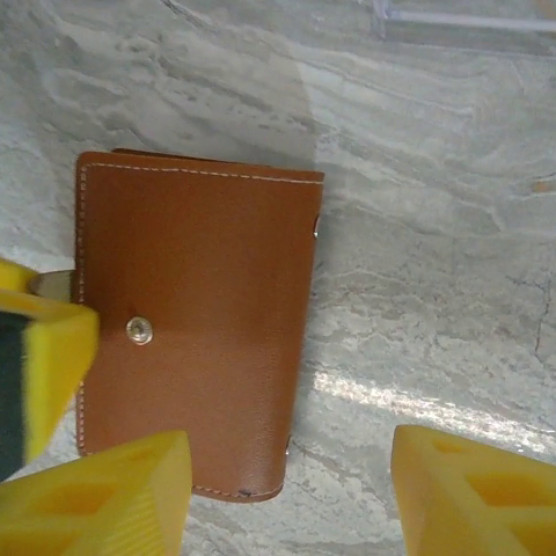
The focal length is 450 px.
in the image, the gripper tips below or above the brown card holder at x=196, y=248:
below
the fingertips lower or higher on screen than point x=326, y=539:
higher
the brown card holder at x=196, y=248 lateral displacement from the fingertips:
left: 2.7 cm
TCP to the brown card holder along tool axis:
5.5 cm
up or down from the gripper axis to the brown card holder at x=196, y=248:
up
